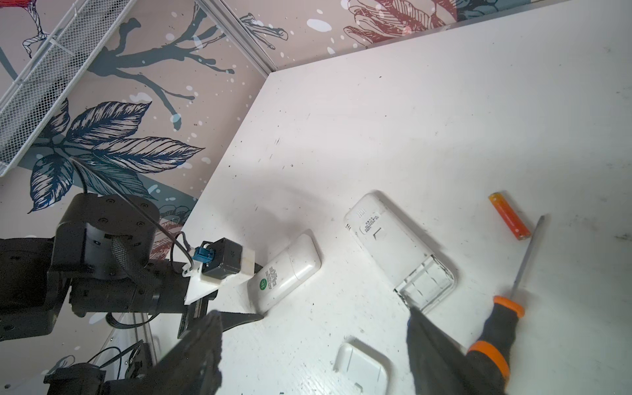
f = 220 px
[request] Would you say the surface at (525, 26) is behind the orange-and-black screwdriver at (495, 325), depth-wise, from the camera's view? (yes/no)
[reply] yes
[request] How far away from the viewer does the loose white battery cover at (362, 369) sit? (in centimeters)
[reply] 22.1
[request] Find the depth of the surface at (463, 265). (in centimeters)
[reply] 20.9
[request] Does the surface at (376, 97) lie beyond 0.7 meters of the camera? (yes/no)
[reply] no
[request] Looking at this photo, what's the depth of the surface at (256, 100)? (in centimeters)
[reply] 66.9
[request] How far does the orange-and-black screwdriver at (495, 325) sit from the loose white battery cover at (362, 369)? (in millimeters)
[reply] 126
